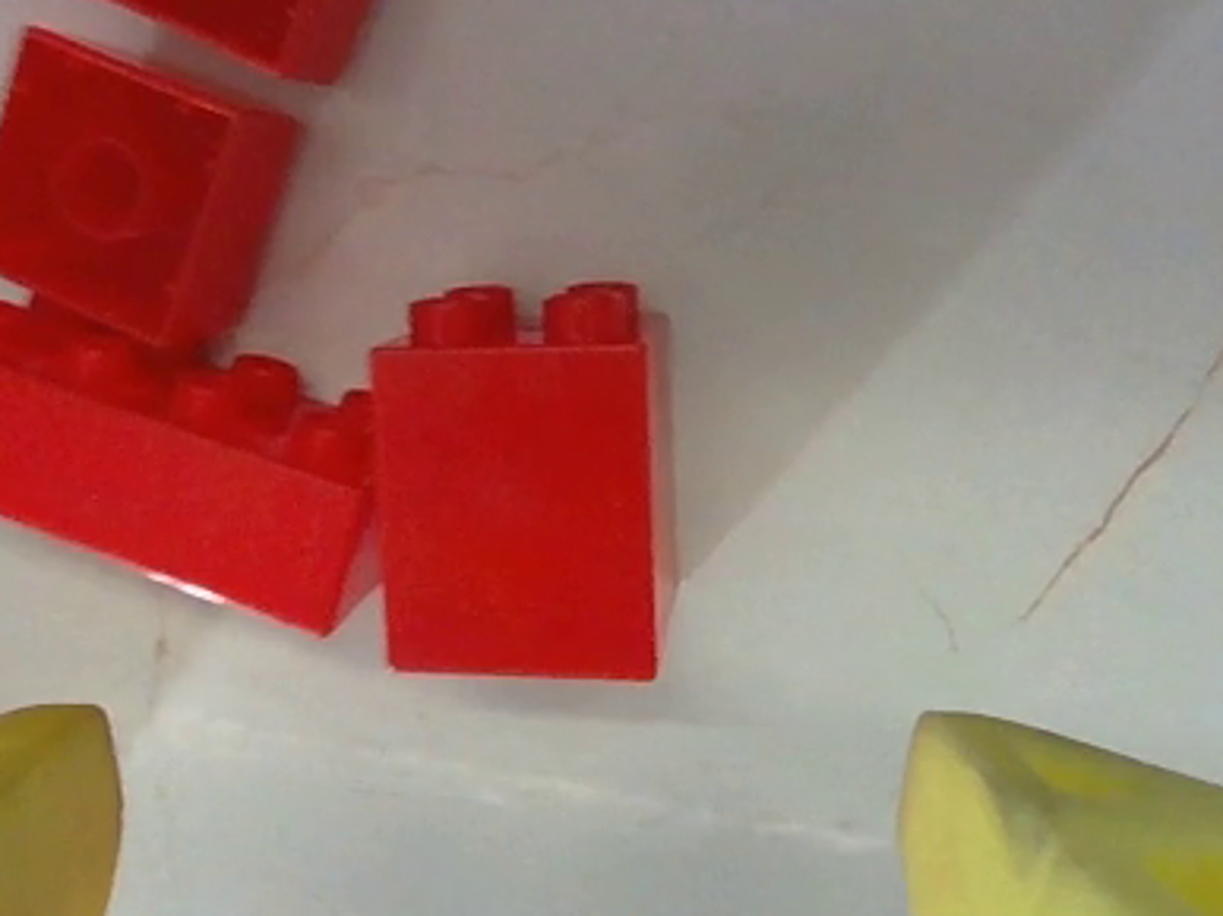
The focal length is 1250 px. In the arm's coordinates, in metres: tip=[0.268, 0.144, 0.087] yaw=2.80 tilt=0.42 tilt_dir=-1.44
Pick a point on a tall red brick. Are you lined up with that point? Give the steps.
Tall red brick: pixel (519, 484)
Spot straight below the gripper: (592, 589)
Offset right in the picture ≈ -0.008 m
Offset up in the picture ≈ 0.012 m
Picture right, in the arm's axes = (cos(yaw), sin(yaw)) = (cos(2.80), sin(2.80)) = (-0.942, 0.335)
Picture up, in the arm's axes = (-sin(yaw), cos(yaw)) = (-0.335, -0.942)
Move = offset right · picture right + offset up · picture up = -0.008 · (-0.942, 0.335) + 0.012 · (-0.335, -0.942) = (0.004, -0.014) m
Goal = tip + move = (0.268, 0.144) + (0.004, -0.014) = (0.272, 0.130) m
Distance to move = √(0.004² + (-0.014)²) = 0.015 m
Lined up (within 0.02 m)? 0.015 < 0.02, so yes
